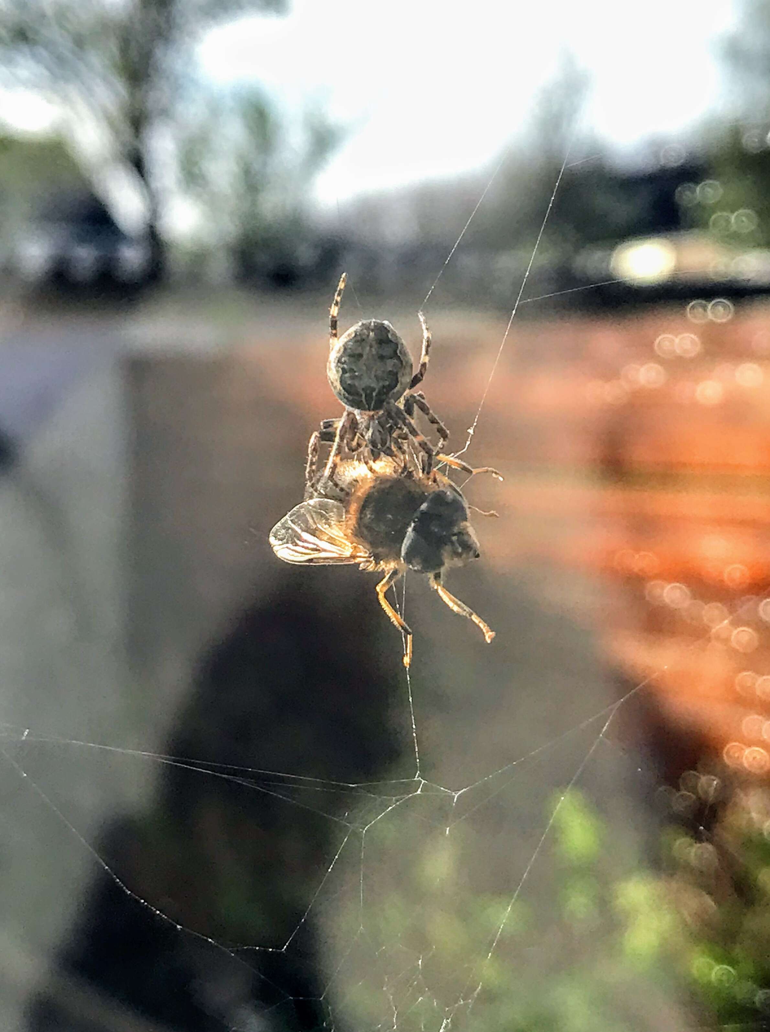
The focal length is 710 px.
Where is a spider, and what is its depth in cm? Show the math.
Location: (375, 396)
Edge pixels: (344, 272), (381, 454)
Span in the image = sqrt((381 - 344)**2 + (454 - 272)**2) = 186 px
True span ~ 1.5 cm
Distance from the camera = focal length * true span / span in the image = 710 * 1.5 / 186 = 5.7 cm
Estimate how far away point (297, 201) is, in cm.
8.3
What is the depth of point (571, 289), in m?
0.082
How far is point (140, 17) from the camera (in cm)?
8.0
